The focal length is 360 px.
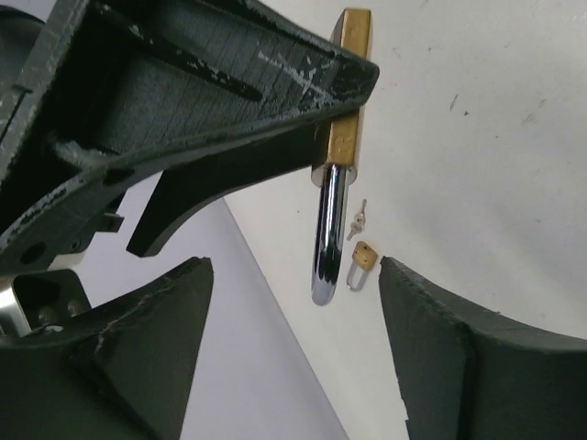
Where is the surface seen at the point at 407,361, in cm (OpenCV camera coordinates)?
(3.6, 4.4, 11.4)

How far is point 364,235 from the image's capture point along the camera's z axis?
453 mm

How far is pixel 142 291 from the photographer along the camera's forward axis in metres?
0.10

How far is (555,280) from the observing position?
0.939ft

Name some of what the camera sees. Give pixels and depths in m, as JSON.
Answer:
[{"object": "shackle", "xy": [328, 229], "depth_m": 0.117}]

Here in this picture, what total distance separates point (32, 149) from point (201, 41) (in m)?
0.06

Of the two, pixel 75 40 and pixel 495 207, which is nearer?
pixel 75 40

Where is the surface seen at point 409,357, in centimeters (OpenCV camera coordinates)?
(3.6, 4.2, 11.1)

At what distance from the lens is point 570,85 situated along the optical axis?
255 millimetres

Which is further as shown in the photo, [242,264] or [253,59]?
[242,264]

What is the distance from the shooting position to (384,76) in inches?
15.07

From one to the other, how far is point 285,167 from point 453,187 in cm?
23.1

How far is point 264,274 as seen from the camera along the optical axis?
69.6 cm

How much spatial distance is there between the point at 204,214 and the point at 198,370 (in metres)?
0.33

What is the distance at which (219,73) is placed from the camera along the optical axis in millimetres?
103

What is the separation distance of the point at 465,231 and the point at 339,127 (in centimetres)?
27.7

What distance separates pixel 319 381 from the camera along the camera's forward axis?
0.61 m

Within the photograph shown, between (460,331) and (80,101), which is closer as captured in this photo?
(460,331)
